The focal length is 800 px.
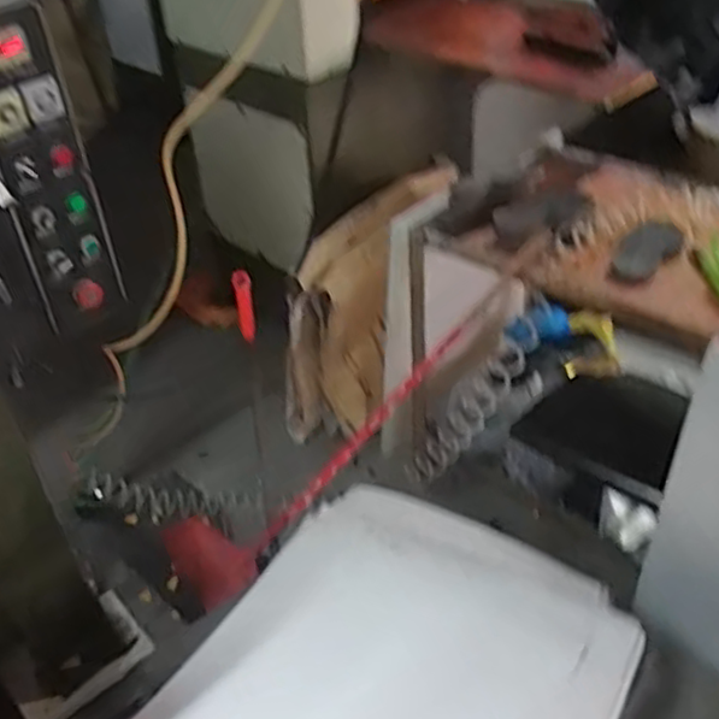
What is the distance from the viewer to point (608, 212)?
1.546 m

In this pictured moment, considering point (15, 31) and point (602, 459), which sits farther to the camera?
point (602, 459)

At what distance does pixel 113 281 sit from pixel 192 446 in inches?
40.71

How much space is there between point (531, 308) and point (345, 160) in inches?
24.46

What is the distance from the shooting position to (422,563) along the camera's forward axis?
1.511 metres

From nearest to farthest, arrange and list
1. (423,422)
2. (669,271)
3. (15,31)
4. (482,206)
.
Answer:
(15,31) < (669,271) < (482,206) < (423,422)

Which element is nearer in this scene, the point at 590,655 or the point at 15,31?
the point at 15,31

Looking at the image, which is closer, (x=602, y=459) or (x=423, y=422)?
(x=602, y=459)

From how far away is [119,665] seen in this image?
1.640 meters

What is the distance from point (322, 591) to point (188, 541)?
19.47 inches

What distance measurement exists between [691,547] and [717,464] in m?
0.204

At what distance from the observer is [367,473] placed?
2038 mm

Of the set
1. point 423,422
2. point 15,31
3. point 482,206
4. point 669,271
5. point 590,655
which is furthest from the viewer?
point 423,422

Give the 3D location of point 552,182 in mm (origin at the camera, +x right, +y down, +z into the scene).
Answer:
(381, -350, 1606)

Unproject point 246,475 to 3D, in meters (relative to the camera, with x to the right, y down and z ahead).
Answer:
(-0.324, 0.331, 2.254)

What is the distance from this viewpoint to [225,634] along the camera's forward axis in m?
1.448

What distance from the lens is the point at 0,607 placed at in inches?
58.04

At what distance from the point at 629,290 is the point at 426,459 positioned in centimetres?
61.6

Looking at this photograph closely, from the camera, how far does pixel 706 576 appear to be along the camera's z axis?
1.520 metres

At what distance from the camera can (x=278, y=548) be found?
1603 millimetres

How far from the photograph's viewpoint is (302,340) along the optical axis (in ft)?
6.433

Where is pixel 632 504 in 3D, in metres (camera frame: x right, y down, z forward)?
(0.551, 0.294, 1.624)

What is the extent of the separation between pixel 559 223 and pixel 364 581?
0.759 m
